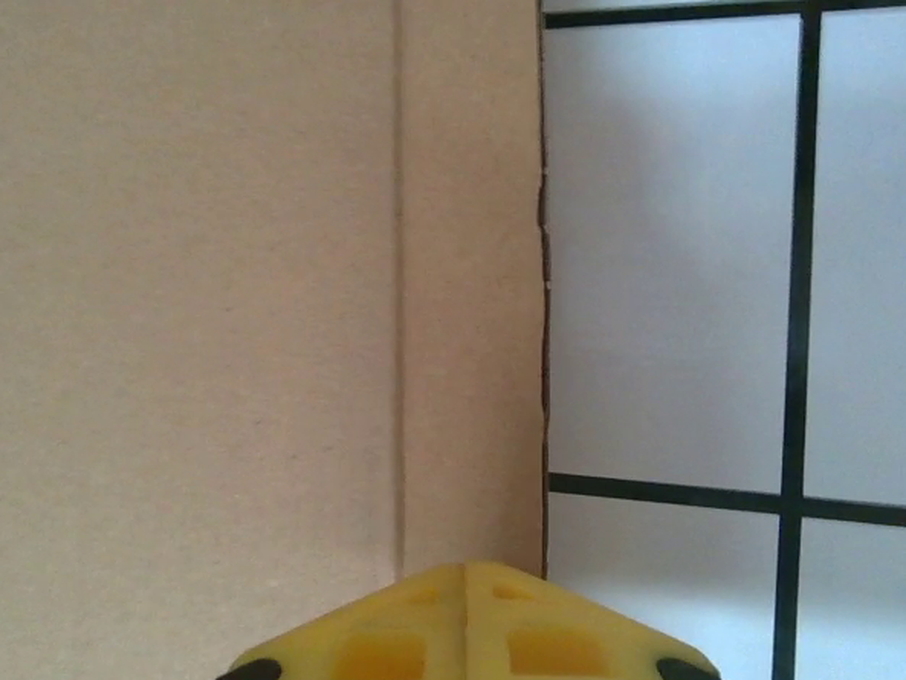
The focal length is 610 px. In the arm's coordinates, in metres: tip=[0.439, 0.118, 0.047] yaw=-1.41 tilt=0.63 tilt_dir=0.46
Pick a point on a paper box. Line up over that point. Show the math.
Paper box: at (177, 306)
Where the gripper would land: (495, 562)
Offset right in the image: about -0.075 m
Offset up in the image: about 0.058 m
Image right, in the arm's axes = (cos(yaw), sin(yaw)) = (cos(-1.41), sin(-1.41)) = (0.160, -0.987)
Image up, in the arm's axes = (-sin(yaw), cos(yaw)) = (0.987, 0.160)
Move = offset right * image right + offset up * image up = -0.075 * (0.160, -0.987) + 0.058 * (0.987, 0.160) = (0.045, 0.083) m
Target = tip + move = (0.439, 0.118) + (0.045, 0.083) = (0.484, 0.201) m
Distance to move = sqrt(0.045^2 + 0.083^2) = 0.094 m
Lined up to begin with (within 0.02 m)? 0.094 >= 0.02, so no
